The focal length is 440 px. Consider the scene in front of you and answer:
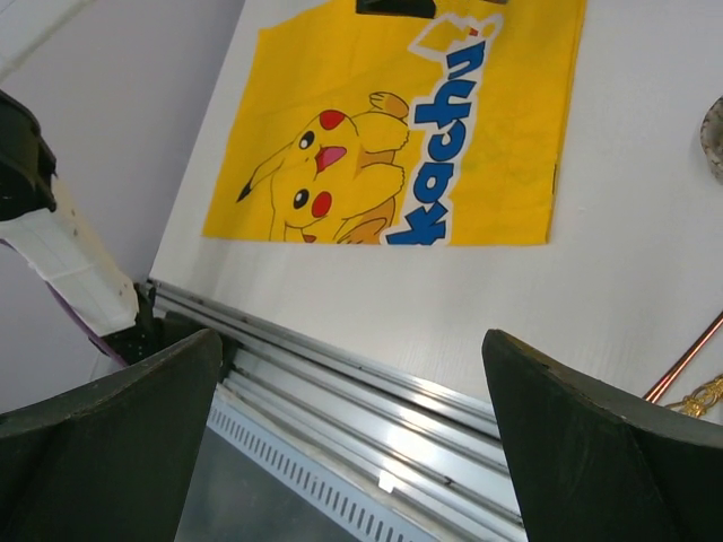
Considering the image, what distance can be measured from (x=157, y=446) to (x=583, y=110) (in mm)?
402

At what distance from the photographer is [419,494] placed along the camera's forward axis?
37.3 centimetres

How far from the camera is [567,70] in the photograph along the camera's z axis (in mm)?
390

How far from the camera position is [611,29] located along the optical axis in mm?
374

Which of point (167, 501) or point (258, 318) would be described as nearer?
point (167, 501)

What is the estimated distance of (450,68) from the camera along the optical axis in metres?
0.476

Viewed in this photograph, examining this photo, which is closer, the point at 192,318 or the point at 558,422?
the point at 558,422

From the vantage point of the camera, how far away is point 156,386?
10.1 cm

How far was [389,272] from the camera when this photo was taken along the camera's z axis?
18.11 inches

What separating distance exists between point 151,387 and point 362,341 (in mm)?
368

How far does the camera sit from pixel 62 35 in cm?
72.4

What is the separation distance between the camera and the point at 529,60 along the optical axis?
0.417m

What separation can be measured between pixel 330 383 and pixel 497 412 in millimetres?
349

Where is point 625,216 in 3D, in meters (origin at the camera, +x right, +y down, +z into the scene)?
(0.199, -0.044, 0.331)

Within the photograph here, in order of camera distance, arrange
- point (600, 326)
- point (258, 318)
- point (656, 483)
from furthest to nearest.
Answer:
point (258, 318)
point (600, 326)
point (656, 483)

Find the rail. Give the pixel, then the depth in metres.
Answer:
[373,395], 0.431 metres

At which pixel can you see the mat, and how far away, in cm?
(452, 113), 45.9 cm

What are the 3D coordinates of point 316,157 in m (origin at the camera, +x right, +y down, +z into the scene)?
(-0.058, -0.155, 0.583)

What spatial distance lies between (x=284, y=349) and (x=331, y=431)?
0.123 metres
